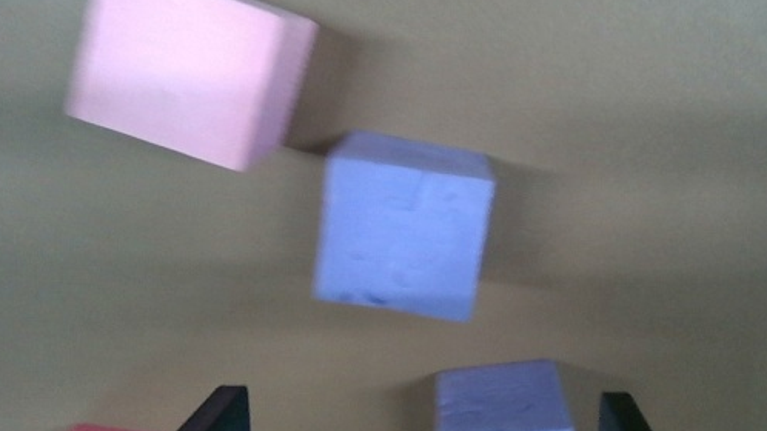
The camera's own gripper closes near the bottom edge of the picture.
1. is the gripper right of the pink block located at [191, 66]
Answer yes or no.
Yes.
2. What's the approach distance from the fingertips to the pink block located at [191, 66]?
About 56 mm along the axis.
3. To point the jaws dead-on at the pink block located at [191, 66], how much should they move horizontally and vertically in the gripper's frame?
Move the gripper 86 mm left and 104 mm up.
